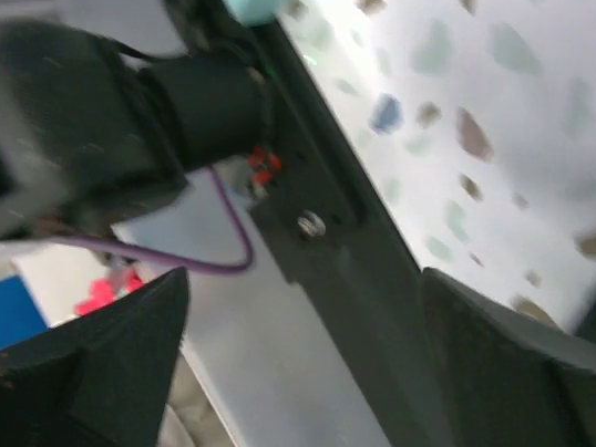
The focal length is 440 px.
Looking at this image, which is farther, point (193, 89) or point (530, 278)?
point (193, 89)

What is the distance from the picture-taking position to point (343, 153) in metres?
0.232

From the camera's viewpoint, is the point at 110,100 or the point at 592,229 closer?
the point at 592,229

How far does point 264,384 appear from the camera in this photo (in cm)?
47.2

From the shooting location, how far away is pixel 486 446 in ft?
0.309

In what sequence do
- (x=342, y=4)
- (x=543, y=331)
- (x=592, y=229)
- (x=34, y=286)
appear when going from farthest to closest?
(x=34, y=286) → (x=342, y=4) → (x=592, y=229) → (x=543, y=331)

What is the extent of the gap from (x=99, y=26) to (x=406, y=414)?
434 mm

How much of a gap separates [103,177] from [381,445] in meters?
0.282

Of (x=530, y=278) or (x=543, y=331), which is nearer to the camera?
(x=543, y=331)

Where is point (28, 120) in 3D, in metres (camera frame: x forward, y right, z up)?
(0.162, -0.100, 0.038)

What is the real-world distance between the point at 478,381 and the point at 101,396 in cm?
8.2

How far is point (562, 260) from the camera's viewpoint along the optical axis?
165mm

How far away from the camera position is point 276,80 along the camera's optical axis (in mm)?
232

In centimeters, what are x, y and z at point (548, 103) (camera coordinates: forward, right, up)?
(14.6, 8.6, 4.1)

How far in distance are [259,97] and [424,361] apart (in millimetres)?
176

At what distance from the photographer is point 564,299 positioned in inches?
6.73

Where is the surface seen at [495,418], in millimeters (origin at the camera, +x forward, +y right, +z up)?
(89, 41, -41)

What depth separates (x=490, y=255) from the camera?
0.190 metres

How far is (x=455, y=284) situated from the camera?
12.0cm

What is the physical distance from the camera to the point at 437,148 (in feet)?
0.618

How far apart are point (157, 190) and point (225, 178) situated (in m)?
0.154

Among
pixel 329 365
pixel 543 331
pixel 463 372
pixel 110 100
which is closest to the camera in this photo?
pixel 543 331

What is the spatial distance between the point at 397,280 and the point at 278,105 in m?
0.117
